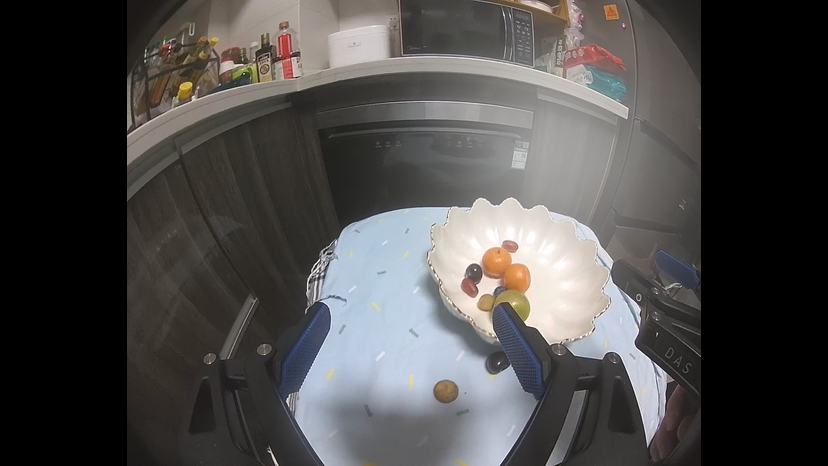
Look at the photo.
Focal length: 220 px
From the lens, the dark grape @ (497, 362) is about 20.9 centimetres away.
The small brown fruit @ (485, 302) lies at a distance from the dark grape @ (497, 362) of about 8.4 centimetres.
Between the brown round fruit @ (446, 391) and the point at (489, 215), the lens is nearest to the brown round fruit @ (446, 391).
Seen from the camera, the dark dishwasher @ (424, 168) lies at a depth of 57.8 centimetres.
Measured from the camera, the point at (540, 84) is 35.0 centimetres away.
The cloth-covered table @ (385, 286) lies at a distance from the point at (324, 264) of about 12.1 centimetres.
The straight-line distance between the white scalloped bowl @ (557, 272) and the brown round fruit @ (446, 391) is 26.7 centimetres.
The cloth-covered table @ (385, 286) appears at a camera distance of 32.1 centimetres.
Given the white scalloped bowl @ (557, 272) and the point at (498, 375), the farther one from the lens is the white scalloped bowl @ (557, 272).
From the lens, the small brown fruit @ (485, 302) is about 27.1 centimetres away.
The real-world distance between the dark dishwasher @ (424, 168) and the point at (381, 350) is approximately 48.0 centimetres.
